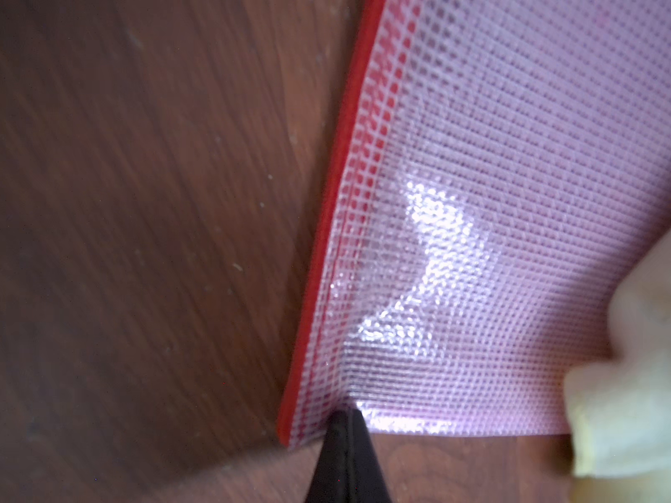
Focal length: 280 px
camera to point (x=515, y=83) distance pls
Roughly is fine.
68 mm

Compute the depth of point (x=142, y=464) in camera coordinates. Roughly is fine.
85 mm

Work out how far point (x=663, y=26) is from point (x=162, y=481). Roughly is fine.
187 mm

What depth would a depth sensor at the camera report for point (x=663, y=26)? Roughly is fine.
72 mm

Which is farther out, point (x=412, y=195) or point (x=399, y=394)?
point (x=399, y=394)

